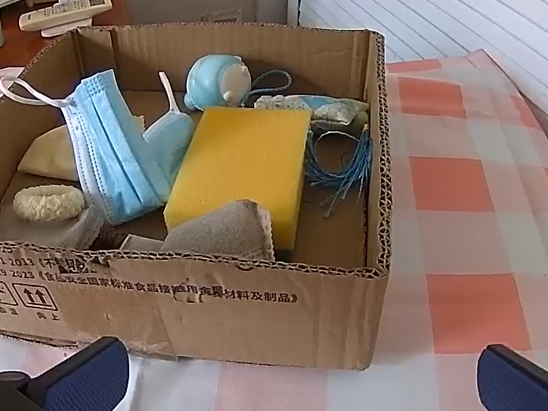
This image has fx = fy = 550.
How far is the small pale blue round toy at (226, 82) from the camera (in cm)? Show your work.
True size ≈ 4.6 cm
Endpoints: (187, 82), (251, 82)
Size in pixels = 251 - 187 = 64 px
Distance from the camera = focal length × true size / size in pixels = 550 × 4.6 / 64 = 39.5 cm
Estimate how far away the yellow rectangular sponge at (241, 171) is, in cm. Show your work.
True size ≈ 7.1 cm
Endpoints: (181, 162), (304, 182)
Size in pixels = √((304 - 181)² + (182 - 162)²) = 125 px
Distance from the camera = focal length × true size / size in pixels = 550 × 7.1 / 125 = 31.2 cm
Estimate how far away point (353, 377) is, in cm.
26.2
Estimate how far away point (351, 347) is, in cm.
23.9
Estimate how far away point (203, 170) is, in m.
0.296
